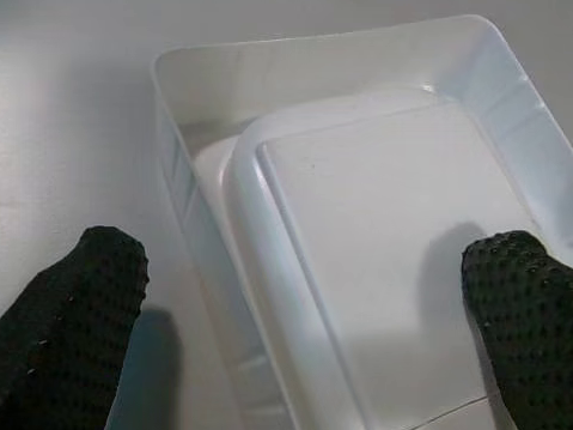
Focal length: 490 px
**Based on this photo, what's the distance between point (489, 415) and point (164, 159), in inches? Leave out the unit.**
3.7

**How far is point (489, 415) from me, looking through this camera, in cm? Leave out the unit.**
9.4

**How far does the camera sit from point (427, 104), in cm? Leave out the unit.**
12.9

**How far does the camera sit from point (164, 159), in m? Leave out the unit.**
0.123

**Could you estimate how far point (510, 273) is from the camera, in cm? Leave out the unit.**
8.5

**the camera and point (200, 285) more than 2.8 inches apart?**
Yes.

